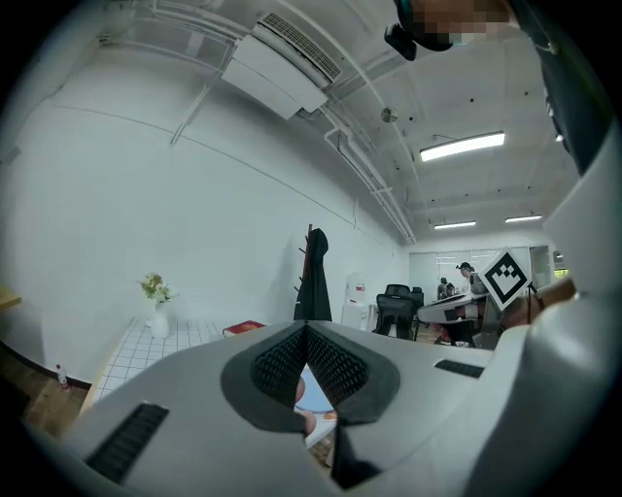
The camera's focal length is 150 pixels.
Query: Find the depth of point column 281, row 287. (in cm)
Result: Estimated at 140.3 cm.
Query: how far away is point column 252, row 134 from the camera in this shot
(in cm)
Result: Its depth is about 122.4 cm.
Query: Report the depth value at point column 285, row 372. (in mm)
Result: Looks like 76 mm.
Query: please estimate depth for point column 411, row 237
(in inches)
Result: I'd say 170.6 in.
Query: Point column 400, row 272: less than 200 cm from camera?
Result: no
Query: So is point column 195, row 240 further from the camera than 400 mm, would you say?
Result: yes
